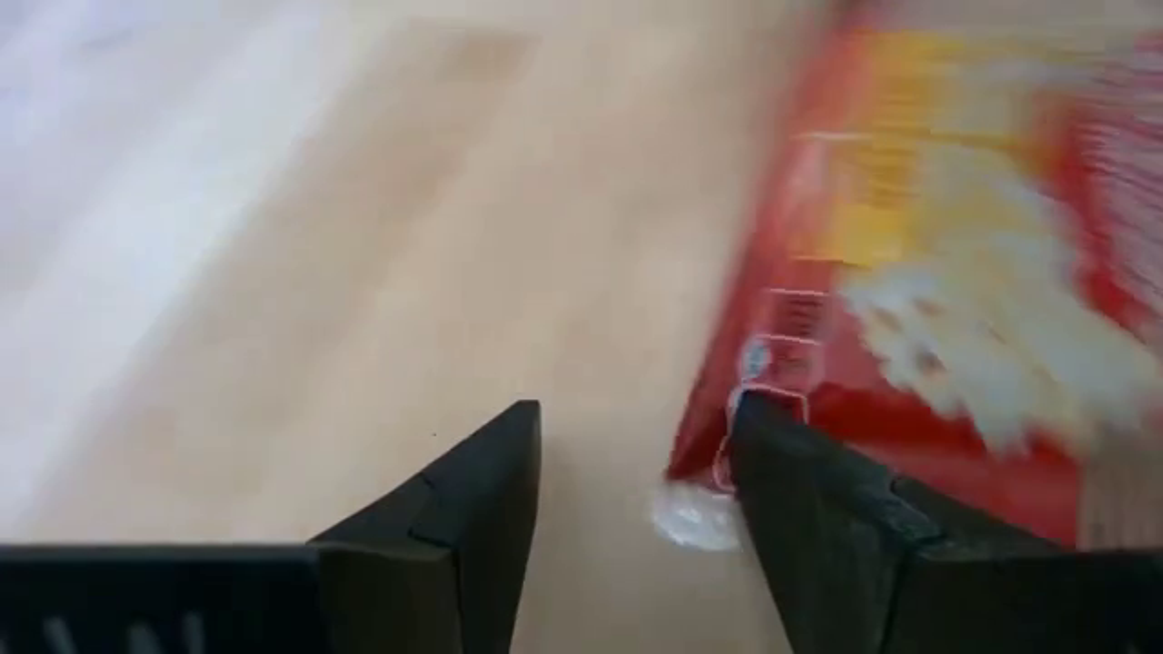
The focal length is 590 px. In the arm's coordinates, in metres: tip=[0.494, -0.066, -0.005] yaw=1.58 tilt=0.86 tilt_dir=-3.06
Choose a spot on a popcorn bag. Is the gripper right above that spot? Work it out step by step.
Popcorn bag: pixel (942, 318)
Spot straight below the gripper: (640, 435)
Error right in the image ≈ 0.051 m
Error up in the image ≈ 0.013 m
Image right, in the arm's axes = (cos(yaw), sin(yaw)) = (cos(1.58), sin(1.58)) = (-0.009, 1.000)
Image up, in the arm's axes = (-sin(yaw), cos(yaw)) = (-1.000, -0.009)
Move = error right * image right + error up * image up = 0.051 * (-0.009, 1.000) + 0.013 * (-1.000, -0.009) = (-0.013, 0.051) m
Target = tip + move = (0.494, -0.066) + (-0.013, 0.051) = (0.481, -0.015) m
Length of the move = sqrt((-0.013)^2 + 0.051^2) = 0.053 m
Lined up (within 0.02 m)? 0.053 >= 0.02, so no
